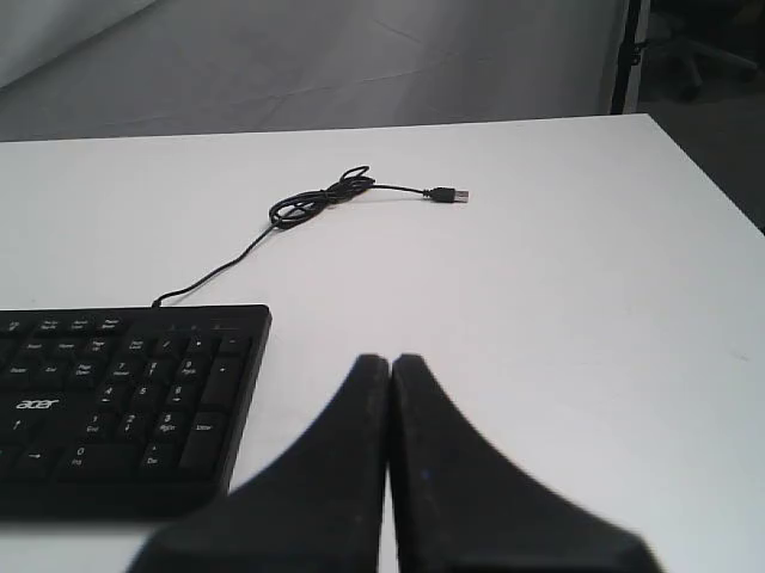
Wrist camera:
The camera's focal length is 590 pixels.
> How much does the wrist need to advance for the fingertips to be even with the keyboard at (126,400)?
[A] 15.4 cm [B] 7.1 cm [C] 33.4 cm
A
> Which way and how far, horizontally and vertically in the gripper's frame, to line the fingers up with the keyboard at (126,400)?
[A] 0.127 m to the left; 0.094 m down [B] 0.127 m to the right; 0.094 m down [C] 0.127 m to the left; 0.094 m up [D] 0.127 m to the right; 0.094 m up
A
